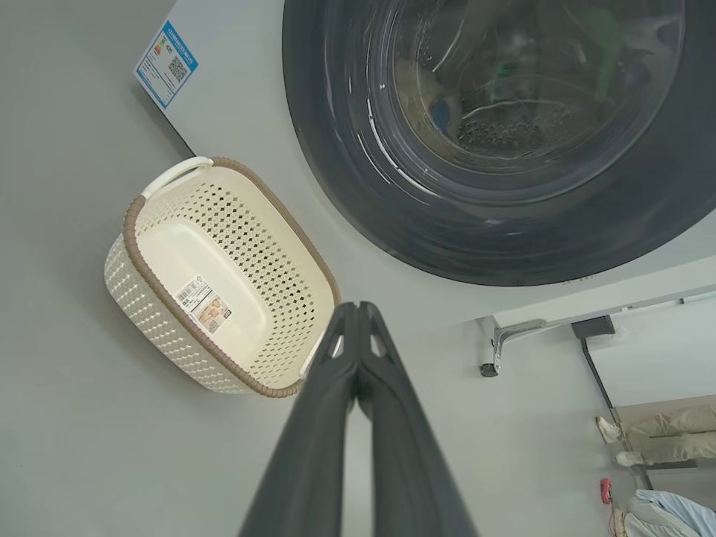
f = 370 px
Could you estimate how far the door near column 341, row 172 is from the camera (centimeters)?
Answer: 46.3 cm
Which is the more distant of the basket near column 162, row 320 and pixel column 421, row 371?
Answer: pixel column 421, row 371
From the camera, how far is pixel column 35, row 362 (centimeters)?
Answer: 37.3 cm
Estimate the extra distance from the camera to pixel column 479, row 86 compared with pixel column 629, row 78. Report lengths in centimeters.
Answer: 8.0 cm
What distance separates pixel column 104, row 318 from the camera (centimeters)?
Answer: 43.9 cm
How far from the camera would you say pixel column 461, row 307 is (centimeters)?
Answer: 56.4 cm
Quick one: depth of pixel column 543, row 320 (centimeters)?
Answer: 133.5 cm
